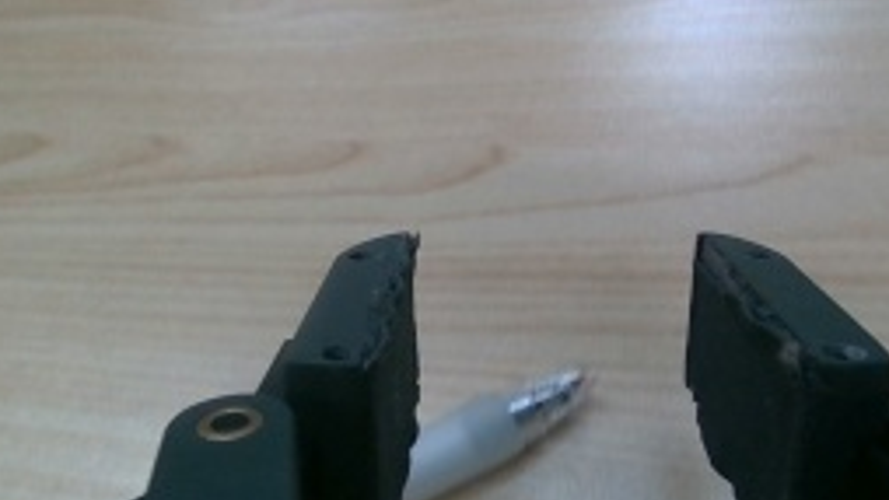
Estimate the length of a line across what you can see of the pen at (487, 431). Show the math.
Actual span ≈ 1.1 cm
Edges: (473, 404), (504, 463)
Apparent span = √((504 - 473)² + (463 - 404)²) = 67 px
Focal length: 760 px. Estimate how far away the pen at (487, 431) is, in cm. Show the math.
Depth = focal length × actual span / apparent span = 760 × 1.1 / 67 = 12.5 cm
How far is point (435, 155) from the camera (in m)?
0.172
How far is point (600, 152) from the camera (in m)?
0.167
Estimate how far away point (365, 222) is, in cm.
16.3
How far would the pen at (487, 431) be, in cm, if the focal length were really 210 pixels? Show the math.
Depth = focal length × actual span / apparent span = 210 × 1.1 / 67 = 3.4 cm
